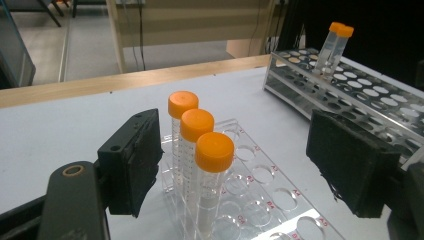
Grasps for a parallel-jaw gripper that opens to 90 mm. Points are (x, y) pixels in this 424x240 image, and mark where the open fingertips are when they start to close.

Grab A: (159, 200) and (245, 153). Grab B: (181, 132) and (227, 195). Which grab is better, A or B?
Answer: A

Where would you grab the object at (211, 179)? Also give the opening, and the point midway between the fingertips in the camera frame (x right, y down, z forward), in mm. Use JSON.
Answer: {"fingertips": [[156, 177], [238, 145]], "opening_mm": 61, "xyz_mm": [-7, 27, 144]}

